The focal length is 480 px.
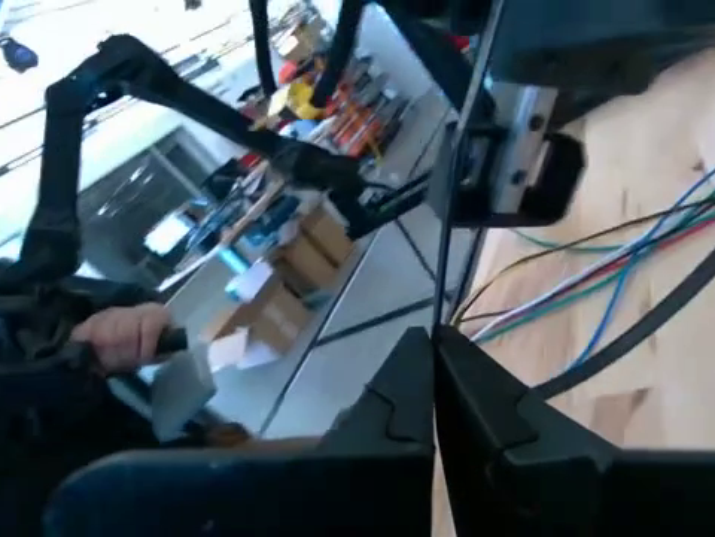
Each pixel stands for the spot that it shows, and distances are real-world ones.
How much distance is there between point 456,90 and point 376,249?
2.504 m

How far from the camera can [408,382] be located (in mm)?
75

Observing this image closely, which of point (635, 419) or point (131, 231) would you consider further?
point (131, 231)

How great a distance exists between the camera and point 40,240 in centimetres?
54.8

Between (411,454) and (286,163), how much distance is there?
672mm

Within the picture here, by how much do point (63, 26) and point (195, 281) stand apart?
6.337 ft

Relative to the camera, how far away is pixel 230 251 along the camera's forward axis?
319.7 centimetres

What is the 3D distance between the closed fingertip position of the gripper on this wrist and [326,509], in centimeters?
7.5

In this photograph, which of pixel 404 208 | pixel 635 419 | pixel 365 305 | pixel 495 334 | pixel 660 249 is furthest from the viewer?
pixel 365 305

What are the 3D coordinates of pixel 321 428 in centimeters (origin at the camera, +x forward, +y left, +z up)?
(192.1, 13.9, -63.1)

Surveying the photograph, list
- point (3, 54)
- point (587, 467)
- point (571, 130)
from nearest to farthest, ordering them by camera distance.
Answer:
point (587, 467) < point (571, 130) < point (3, 54)

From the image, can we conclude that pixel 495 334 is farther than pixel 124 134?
No

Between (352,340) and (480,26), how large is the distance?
7.178ft

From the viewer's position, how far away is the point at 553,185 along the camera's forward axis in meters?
0.170

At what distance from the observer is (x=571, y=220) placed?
0.372 m

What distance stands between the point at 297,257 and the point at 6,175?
6.990ft

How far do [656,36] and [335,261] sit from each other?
3.057m

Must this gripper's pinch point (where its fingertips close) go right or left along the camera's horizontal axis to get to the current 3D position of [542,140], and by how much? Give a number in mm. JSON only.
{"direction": "right", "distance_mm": 46}

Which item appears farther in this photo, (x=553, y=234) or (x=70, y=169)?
(x=70, y=169)

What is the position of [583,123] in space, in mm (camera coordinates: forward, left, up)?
(496, -241, 155)

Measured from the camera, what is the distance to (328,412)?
1.960 meters

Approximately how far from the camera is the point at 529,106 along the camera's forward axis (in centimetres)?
15.6

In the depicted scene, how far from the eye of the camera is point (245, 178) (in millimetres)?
3264

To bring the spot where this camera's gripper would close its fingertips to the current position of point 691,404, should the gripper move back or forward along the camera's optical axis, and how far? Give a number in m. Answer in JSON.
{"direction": "forward", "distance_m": 0.090}

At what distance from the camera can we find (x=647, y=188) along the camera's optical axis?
1.095 ft

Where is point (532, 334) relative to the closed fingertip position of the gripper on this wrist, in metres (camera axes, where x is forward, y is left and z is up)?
(0.195, -0.094, -0.024)

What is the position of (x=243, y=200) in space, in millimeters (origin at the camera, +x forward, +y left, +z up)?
(3258, 744, 448)
